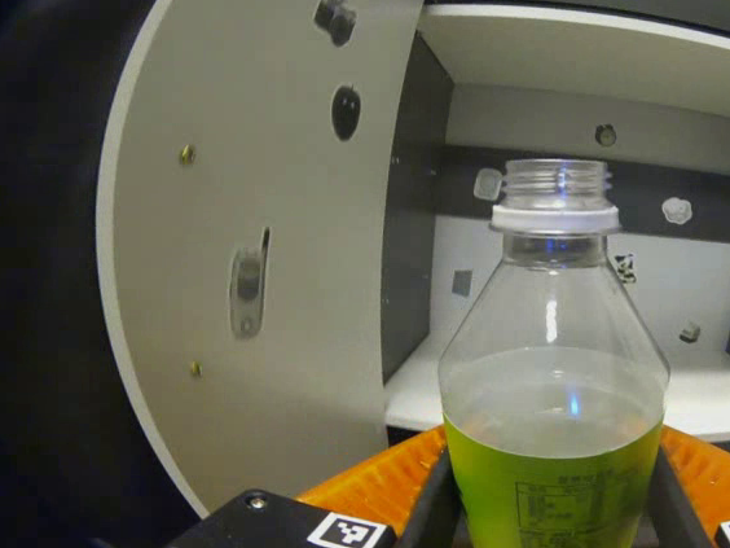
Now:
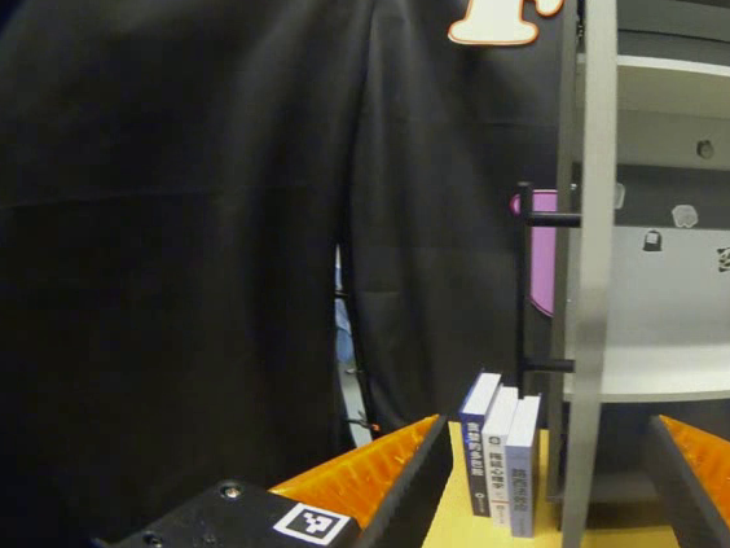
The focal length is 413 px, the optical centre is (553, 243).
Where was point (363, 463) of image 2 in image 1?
on the gripper
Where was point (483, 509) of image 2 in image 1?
hidden
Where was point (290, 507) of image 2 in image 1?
on the gripper
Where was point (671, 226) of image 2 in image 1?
hidden
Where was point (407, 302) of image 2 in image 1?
hidden
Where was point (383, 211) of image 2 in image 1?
hidden
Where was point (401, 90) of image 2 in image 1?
hidden
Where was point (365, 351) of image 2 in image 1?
hidden
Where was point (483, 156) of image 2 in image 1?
hidden
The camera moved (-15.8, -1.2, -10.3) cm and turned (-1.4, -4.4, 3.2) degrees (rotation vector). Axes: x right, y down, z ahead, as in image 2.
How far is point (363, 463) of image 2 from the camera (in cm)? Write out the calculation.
Match in image 1: it moves with the camera, so can't triangulate
Estimated depth: about 10.0 cm
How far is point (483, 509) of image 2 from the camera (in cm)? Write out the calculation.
Match in image 1: hidden, so can't triangulate
Estimated depth: about 56.5 cm
